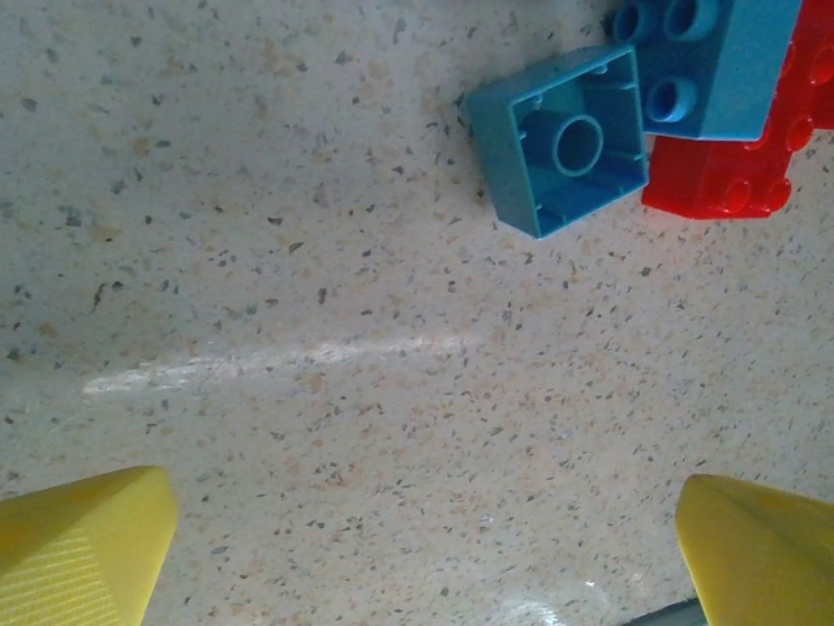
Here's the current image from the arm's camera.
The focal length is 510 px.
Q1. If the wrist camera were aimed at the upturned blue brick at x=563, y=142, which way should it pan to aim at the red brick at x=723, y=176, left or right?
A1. right

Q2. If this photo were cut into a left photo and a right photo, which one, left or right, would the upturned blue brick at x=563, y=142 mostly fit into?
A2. right

